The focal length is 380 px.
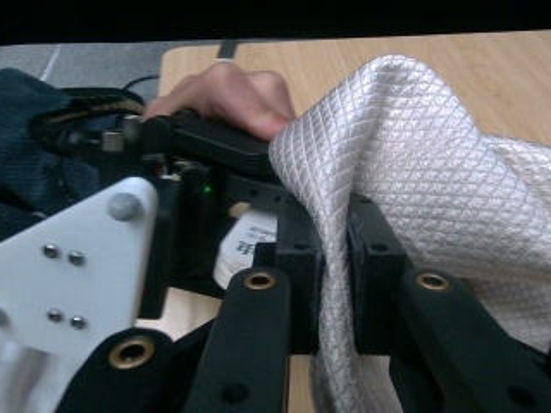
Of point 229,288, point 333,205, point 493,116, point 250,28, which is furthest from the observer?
point 250,28

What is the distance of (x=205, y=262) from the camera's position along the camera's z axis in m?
0.138

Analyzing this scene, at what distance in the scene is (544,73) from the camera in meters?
0.461

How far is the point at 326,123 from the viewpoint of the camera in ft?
0.332

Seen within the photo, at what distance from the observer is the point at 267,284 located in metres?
0.071

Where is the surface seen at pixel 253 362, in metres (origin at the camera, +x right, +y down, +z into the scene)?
(-0.003, 0.022, 0.053)

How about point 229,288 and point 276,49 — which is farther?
point 276,49

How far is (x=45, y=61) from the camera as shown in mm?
1311

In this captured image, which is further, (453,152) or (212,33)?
(212,33)

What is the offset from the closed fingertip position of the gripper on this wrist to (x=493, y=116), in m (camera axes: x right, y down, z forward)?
(0.232, -0.108, 0.297)

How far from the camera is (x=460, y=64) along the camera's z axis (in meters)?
0.470

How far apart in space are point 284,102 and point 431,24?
51.25 inches

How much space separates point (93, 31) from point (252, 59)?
101.5 centimetres

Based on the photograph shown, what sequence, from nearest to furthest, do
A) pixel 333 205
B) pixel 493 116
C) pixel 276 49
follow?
pixel 333 205 < pixel 493 116 < pixel 276 49

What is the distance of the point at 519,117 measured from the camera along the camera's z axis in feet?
1.338

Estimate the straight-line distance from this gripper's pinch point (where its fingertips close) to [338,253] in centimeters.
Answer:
2.7

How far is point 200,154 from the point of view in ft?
0.423

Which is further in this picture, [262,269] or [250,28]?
[250,28]

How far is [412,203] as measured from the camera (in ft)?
0.365

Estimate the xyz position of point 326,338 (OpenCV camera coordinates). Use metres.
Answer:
(0.011, 0.028, 0.081)

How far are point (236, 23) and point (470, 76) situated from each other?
3.209ft

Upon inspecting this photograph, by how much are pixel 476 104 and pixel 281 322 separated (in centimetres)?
45.0

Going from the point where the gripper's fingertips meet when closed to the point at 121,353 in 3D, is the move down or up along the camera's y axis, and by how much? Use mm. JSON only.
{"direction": "down", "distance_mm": 16}

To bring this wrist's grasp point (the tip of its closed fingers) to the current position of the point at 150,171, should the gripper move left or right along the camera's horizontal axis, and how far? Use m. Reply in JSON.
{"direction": "left", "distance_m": 0.055}

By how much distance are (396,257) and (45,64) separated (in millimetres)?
1551

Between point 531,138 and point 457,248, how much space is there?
36.7 cm

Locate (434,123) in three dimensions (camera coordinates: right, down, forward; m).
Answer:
(0.047, -0.024, 0.108)
